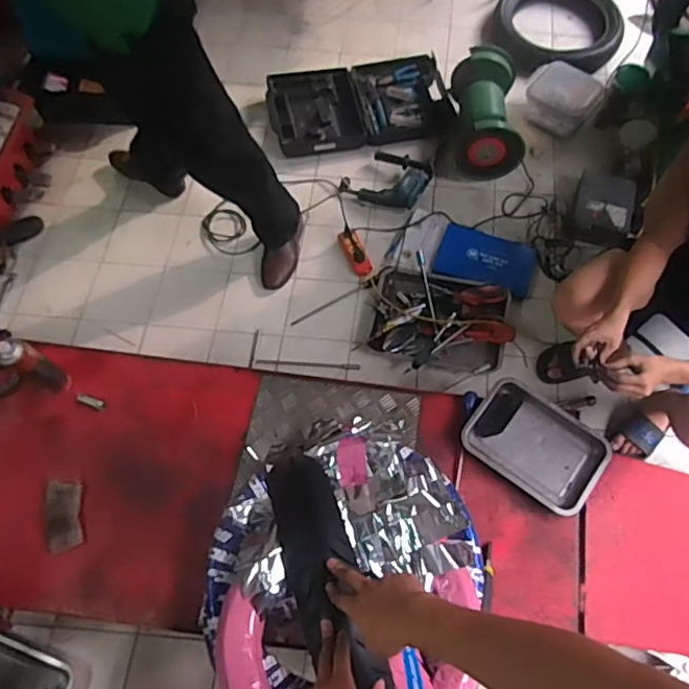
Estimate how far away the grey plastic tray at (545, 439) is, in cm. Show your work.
Edges: (478, 406), (595, 486)
Actual size ≈ 32.7 cm
Size in pixels = √((595 − 478)² + (486 − 406)²) = 142 px
Focal length ≈ 590 px
Depth = focal length × actual size ÷ size in pixels = 590 × 32.7 ÷ 142 = 135.9 cm
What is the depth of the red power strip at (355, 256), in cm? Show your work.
Edges: (344, 230), (367, 277)
Actual size ≈ 15.7 cm
Size in pixels = √((367 − 344)² + (277 − 230)²) = 52 px
Depth = focal length × actual size ÷ size in pixels = 590 × 15.7 ÷ 52 = 178.1 cm
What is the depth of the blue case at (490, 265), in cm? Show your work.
Edges: (438, 246), (534, 277)
Actual size ≈ 30.2 cm
Size in pixels = √((534 − 438)² + (277 − 246)²) = 101 px
Depth = focal length × actual size ÷ size in pixels = 590 × 30.2 ÷ 101 = 176.4 cm
